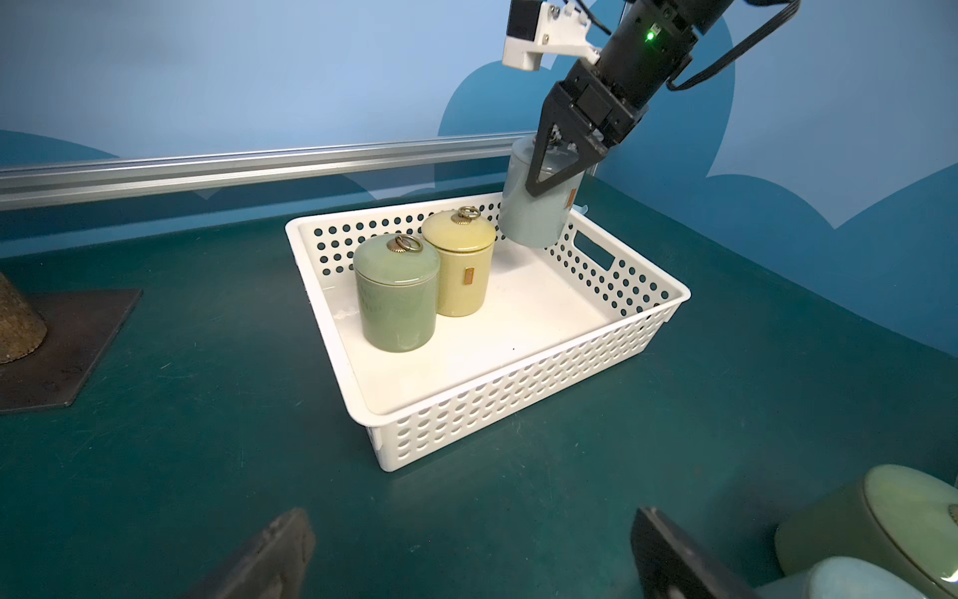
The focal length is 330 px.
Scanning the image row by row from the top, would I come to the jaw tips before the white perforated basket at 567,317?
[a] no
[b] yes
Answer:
a
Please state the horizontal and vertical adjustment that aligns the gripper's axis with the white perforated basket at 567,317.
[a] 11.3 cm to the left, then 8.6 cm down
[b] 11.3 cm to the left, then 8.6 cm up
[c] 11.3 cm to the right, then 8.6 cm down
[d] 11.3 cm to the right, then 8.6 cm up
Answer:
c
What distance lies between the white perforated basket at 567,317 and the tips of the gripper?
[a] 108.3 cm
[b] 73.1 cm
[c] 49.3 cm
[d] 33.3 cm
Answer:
d
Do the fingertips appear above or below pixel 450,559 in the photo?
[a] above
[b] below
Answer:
a
